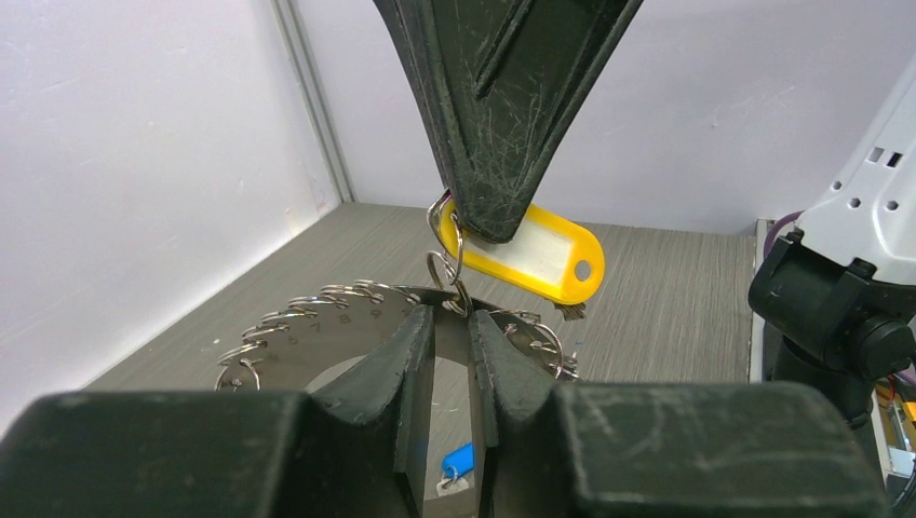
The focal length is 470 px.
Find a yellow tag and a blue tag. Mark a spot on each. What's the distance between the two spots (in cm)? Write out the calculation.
Yellow tag: at (551, 248), depth ~ 12.2 cm
Blue tag: at (459, 459), depth ~ 39.5 cm
Gap across the image ~ 17.2 cm
Depth gap = 39.5 - 12.2 = 27.3 cm
Straight-line distance = sqrt(gap across the image**2 + depth gap**2) = sqrt(17.2**2 + 27.3**2) = 32.3 cm
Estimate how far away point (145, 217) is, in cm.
64.5
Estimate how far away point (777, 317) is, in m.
0.327
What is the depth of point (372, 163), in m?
0.879
